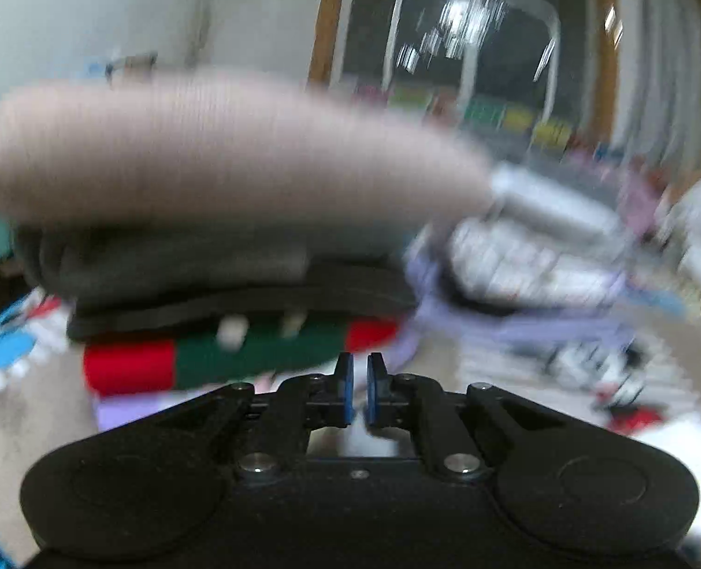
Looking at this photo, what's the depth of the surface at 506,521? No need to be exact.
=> I'd estimate 4 centimeters.
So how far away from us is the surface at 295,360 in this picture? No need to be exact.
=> Roughly 19 centimeters.
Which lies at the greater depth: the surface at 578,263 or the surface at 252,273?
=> The surface at 578,263, I'd say.
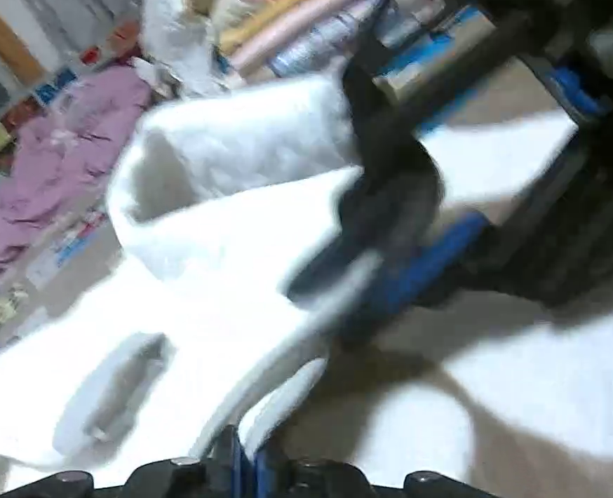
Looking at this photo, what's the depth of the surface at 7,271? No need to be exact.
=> I'd estimate 121 centimeters.
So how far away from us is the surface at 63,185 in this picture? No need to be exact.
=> Roughly 141 centimeters.
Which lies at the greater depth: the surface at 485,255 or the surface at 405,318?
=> The surface at 405,318, I'd say.
